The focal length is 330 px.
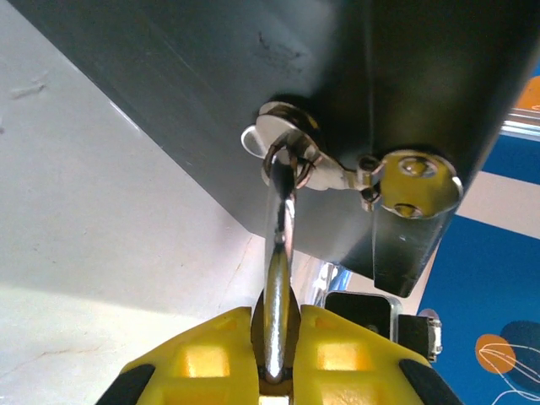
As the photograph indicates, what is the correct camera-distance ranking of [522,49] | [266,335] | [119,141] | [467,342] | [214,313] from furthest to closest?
1. [467,342]
2. [214,313]
3. [119,141]
4. [266,335]
5. [522,49]

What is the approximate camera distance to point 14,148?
2.81 inches

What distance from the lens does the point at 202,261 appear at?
0.151 m

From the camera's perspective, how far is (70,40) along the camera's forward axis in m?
0.068

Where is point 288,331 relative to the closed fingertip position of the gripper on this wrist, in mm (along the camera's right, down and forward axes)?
(2, -6, -18)

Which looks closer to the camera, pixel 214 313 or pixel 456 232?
pixel 214 313

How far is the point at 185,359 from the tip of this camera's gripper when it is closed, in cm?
3.4

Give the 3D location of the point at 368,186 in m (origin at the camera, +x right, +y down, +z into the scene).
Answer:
(0.020, -0.003, 0.069)

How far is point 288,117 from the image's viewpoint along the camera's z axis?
6.0 centimetres

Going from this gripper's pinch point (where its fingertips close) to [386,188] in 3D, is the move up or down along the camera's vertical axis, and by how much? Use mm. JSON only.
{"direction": "up", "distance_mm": 38}

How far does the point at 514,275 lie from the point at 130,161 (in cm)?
71.7

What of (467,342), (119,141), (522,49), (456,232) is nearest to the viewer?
(522,49)

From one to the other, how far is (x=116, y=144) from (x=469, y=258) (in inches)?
27.50

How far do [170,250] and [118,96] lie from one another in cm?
6.3

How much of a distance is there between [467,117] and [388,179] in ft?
0.068

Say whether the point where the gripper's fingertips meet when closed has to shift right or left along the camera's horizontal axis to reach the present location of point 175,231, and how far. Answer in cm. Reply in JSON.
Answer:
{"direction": "left", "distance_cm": 3.8}

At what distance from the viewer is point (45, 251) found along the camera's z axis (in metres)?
0.084

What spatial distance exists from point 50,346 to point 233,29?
3.91 inches

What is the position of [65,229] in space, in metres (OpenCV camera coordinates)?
(-0.055, 0.007, 0.087)

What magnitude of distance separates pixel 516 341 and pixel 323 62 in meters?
0.711

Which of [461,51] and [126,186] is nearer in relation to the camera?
[461,51]

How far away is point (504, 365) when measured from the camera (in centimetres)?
55.5

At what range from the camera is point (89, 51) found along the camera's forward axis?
7.0 cm

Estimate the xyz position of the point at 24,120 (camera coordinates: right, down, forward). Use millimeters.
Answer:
(-54, -18, 71)

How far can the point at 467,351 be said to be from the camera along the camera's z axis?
575 millimetres

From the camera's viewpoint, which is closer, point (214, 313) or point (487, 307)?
point (214, 313)

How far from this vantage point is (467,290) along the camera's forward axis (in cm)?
61.2
